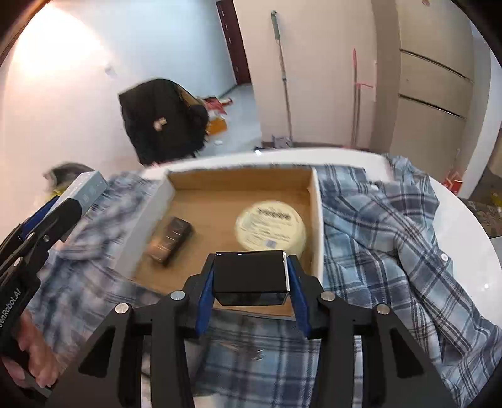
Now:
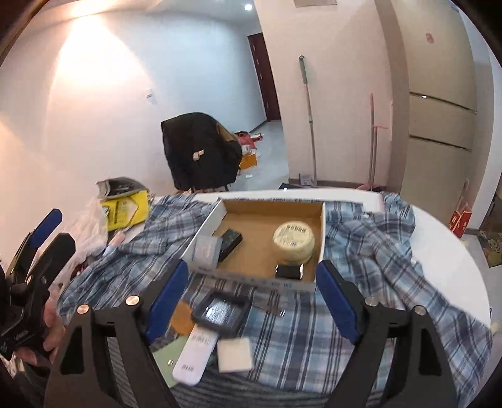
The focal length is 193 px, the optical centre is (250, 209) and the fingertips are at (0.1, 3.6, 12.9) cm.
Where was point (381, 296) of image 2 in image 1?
[408, 316]
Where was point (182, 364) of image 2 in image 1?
out of view
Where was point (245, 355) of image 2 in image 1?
out of view
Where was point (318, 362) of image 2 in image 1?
out of view
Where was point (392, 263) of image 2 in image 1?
[423, 265]
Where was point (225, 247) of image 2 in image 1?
[170, 246]
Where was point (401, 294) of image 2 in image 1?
[434, 312]
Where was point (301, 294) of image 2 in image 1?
[288, 324]
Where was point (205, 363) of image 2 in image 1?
out of view
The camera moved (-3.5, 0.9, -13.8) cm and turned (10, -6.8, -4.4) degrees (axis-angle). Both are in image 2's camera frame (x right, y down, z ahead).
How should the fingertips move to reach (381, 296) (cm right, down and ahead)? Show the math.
In image 1: (408, 316)
Lens distortion: too large to triangulate
Depth: about 21.9 cm
Right of the camera: about 19.7 cm
Down from the camera: about 13.0 cm
From the fingertips = (right, down, depth) - fingertips = (19.7, 13.0, 21.9) - (0.1, 3.6, 12.9) = (19.6, 9.4, 9.0) cm
Between the fingers? no
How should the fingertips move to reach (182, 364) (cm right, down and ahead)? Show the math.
In image 1: out of view, so can't triangulate
Depth: about 18.1 cm
Right of the camera: about -8.9 cm
Down from the camera: about 20.3 cm
From the fingertips = (right, down, depth) - fingertips = (-8.9, 20.3, 18.1) - (0.1, 3.6, 12.9) = (-9.0, 16.7, 5.2) cm
Between the fingers? no
